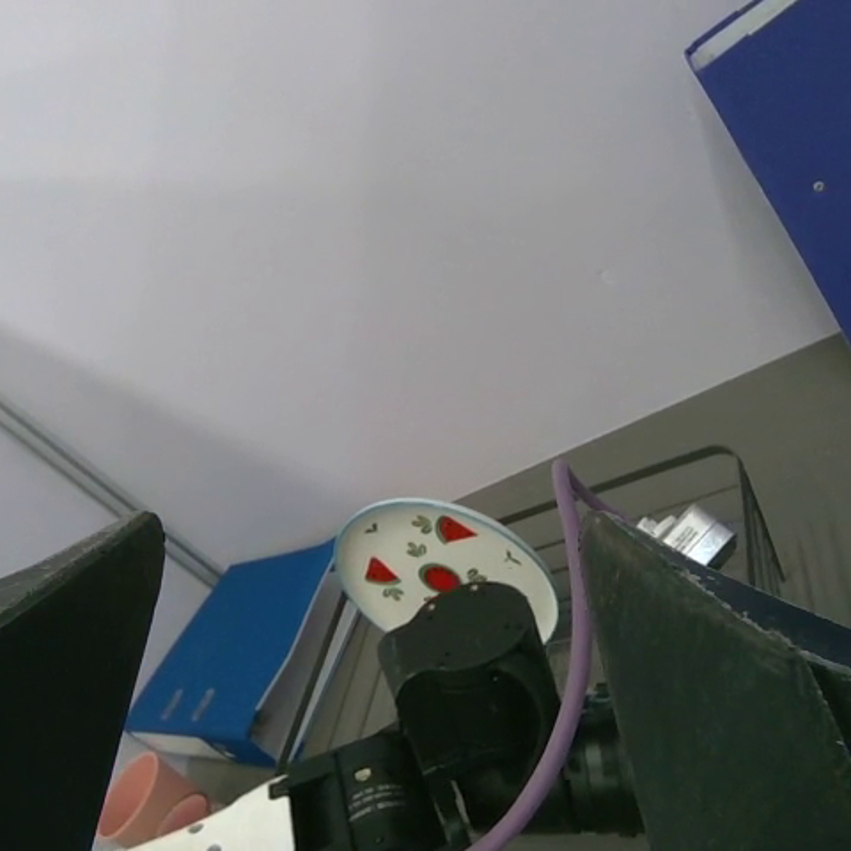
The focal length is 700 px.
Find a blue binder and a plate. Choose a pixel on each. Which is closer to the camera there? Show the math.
Blue binder: pixel (832, 93), depth ≈ 44.3 cm
Plate: pixel (406, 550), depth ≈ 61.8 cm
Compare the depths: 44.3 < 61.8
Answer: blue binder
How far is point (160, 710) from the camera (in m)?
0.900
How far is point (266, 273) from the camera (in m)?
0.764
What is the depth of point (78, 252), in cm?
80.5
